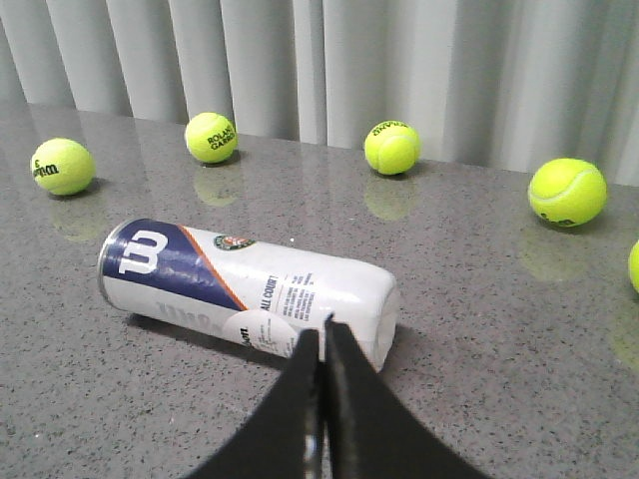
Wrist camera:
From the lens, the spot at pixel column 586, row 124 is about 0.587m away.
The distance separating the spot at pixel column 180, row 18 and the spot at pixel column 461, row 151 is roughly 0.460m.
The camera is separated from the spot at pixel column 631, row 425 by 0.290m.
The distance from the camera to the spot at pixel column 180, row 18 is 0.745m.
